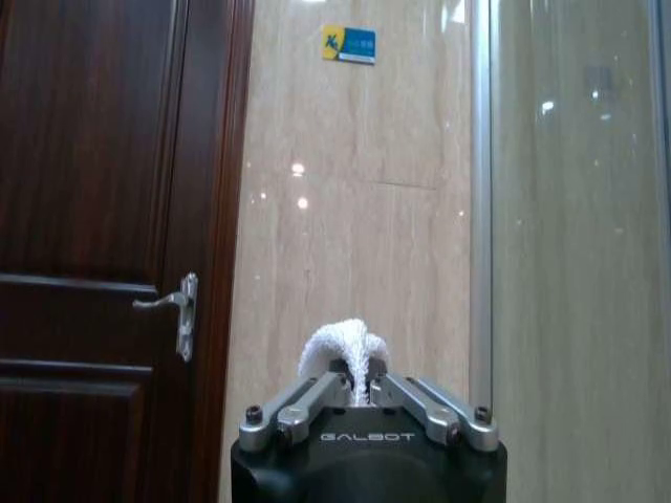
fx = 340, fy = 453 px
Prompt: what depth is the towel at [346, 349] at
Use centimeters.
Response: 19.8 centimeters.

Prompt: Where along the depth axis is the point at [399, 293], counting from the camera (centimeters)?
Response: 70.5 centimeters.

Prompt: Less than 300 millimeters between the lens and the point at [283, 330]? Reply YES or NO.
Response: NO.

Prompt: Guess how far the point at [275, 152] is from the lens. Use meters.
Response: 0.712 meters.

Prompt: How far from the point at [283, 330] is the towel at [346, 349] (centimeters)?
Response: 49.7 centimeters.

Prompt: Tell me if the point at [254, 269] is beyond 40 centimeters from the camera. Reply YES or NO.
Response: YES.

